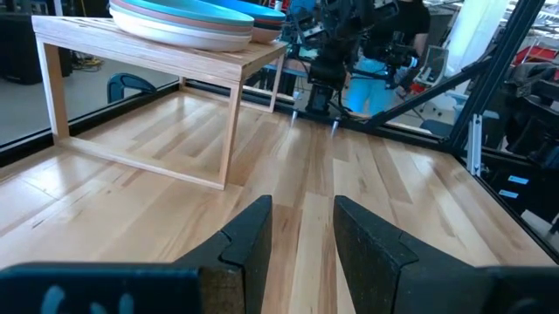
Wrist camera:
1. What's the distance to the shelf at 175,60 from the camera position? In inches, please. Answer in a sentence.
The shelf at 175,60 appears at a camera distance of 12.5 inches.
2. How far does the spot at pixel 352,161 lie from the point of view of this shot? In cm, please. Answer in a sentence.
Seen from the camera, the spot at pixel 352,161 lies at a depth of 56.1 centimetres.
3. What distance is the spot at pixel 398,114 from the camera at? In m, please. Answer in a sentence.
The depth of the spot at pixel 398,114 is 0.714 metres.
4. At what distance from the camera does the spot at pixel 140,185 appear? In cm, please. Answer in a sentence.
From where the picture was taken, the spot at pixel 140,185 is about 36.2 centimetres away.
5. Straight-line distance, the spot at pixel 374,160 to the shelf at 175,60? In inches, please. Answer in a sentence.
Measured in 3D, the distance from the spot at pixel 374,160 to the shelf at 175,60 is 17.0 inches.
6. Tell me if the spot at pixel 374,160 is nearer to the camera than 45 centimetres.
No
